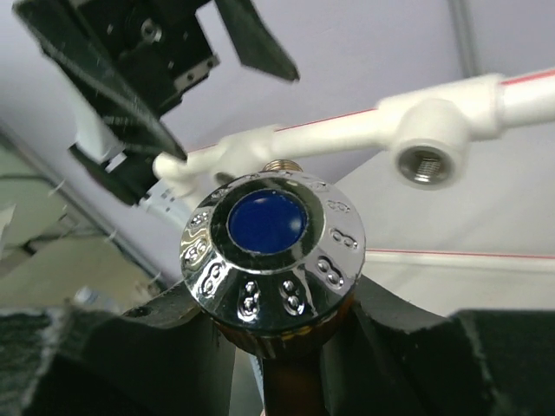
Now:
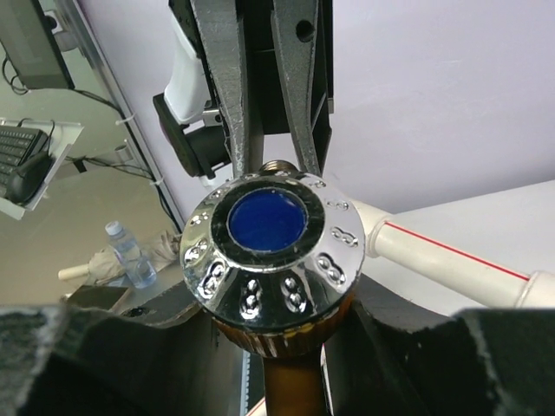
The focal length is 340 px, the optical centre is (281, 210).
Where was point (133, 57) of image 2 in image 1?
[42, 126]
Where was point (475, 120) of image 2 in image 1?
[371, 73]
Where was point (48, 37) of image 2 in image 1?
out of view
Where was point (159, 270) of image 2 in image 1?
hidden
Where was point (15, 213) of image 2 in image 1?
out of view
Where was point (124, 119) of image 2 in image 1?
[56, 187]
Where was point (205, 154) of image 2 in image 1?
[135, 180]
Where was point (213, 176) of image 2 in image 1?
[148, 196]
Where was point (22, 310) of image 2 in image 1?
on the gripper
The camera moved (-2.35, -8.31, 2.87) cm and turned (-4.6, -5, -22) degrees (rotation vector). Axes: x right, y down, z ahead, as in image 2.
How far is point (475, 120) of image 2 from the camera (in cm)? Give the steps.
Match in image 1: (371, 73)
Lens distortion: small
Without the rotation = (371, 73) rotated by (4.6, 5, 22) degrees = (460, 89)
Parallax in y = 89 - 120 = -31 px
Pixels from centre = 89 - 210 = -121 px
Depth = (focal length * move down - pixels from centre * move ahead) / parallax = (340 * (-8.31) - (-121) * 2.87) / (-31) = (-2825.4 - (-347.27)) / (-31) = -2478.13 / (-31) = 79.9 cm
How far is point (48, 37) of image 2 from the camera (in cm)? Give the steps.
Match in image 1: out of view, so can't triangulate
Estimated depth ~ 51.7 cm
